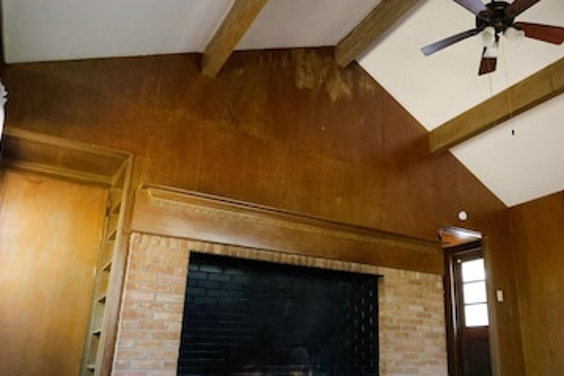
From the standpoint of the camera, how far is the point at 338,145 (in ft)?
16.4

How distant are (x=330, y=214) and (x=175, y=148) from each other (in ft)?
5.51

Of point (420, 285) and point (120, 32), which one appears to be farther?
point (420, 285)

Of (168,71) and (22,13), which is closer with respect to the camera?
(22,13)

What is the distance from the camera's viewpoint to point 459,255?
6.90 metres

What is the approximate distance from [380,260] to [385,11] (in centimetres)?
268

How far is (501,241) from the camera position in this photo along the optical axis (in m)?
5.72

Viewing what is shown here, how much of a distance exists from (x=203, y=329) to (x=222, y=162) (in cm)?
160

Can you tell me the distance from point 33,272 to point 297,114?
291 centimetres

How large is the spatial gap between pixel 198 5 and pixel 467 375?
6250 mm

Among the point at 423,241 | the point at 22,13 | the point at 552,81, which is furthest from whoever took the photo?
the point at 423,241

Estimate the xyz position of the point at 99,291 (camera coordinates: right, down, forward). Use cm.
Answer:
(-164, 98, 430)

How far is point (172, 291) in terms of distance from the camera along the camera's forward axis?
376 cm

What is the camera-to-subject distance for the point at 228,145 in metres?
4.40

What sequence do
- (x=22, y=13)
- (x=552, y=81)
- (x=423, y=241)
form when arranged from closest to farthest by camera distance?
(x=22, y=13)
(x=552, y=81)
(x=423, y=241)

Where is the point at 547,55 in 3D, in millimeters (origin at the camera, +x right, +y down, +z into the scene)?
(2790, -1385, 4254)

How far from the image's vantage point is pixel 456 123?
5.32 m

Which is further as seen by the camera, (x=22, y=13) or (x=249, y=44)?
(x=249, y=44)

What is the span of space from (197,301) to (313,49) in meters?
3.11

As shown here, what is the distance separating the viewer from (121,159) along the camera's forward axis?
4112 mm

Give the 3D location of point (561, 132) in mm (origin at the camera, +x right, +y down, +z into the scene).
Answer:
(3338, -661, 4749)

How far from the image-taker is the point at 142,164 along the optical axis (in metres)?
4.03

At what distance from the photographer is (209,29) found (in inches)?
165
